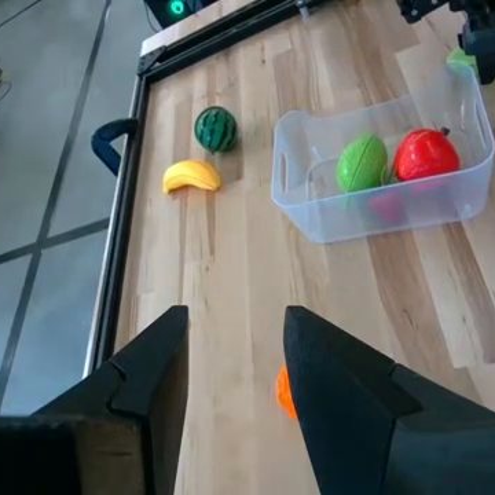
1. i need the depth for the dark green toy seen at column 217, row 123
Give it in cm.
60.9 cm
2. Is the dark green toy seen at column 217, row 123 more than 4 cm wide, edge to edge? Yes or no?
yes
